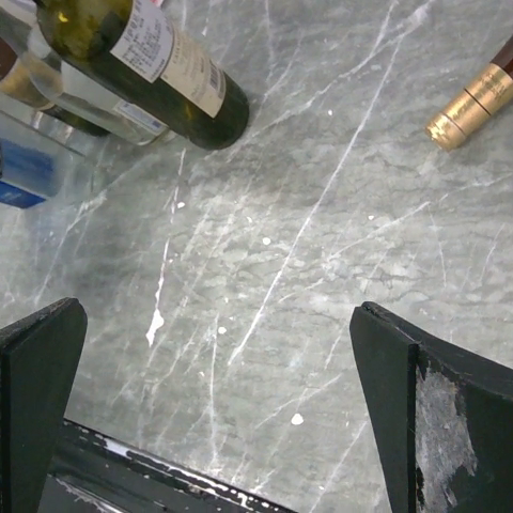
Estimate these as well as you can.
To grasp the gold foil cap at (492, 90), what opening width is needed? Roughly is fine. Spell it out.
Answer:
three centimetres
